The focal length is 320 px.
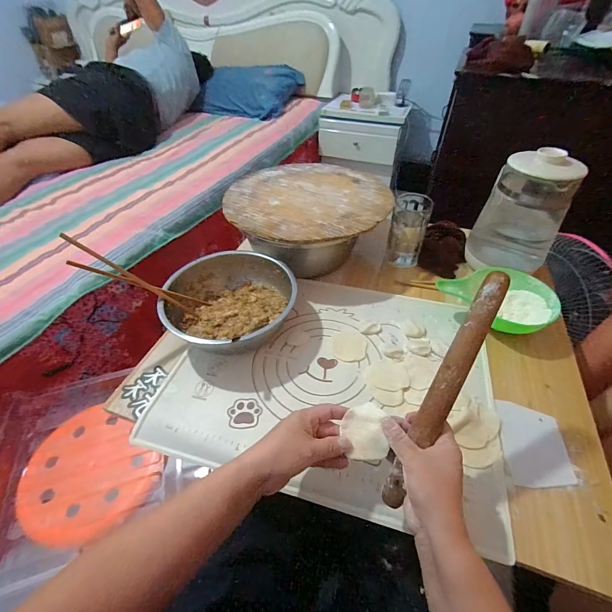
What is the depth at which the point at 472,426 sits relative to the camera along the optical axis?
442mm

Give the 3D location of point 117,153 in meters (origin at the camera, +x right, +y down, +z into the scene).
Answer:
(-0.868, -0.703, 1.463)

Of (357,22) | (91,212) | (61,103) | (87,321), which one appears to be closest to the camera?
(87,321)

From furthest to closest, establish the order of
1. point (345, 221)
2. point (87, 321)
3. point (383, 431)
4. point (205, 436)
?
1. point (87, 321)
2. point (345, 221)
3. point (205, 436)
4. point (383, 431)

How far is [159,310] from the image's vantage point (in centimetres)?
51.1

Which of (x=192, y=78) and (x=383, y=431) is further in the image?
(x=192, y=78)

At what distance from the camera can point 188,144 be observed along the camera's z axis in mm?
1397

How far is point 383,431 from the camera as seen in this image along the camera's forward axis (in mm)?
360

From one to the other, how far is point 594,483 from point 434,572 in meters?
0.27

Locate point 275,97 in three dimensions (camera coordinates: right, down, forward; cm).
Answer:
(-16.2, -112.3, 170.7)

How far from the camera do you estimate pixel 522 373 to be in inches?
20.38

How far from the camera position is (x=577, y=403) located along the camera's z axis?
0.48 metres

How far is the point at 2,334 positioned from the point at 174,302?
1.329ft

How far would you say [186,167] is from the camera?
1.24 m

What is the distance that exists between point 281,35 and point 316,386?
2329mm

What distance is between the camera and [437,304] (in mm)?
609

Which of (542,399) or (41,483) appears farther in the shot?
(41,483)

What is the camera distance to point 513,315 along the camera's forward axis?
0.61m

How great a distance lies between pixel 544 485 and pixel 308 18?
2.39 meters

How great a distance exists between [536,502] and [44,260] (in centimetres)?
109.1

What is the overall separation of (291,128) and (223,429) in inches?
57.60

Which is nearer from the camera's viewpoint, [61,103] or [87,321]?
[87,321]

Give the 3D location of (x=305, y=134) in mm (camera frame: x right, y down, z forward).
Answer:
(-1, -882, 1631)
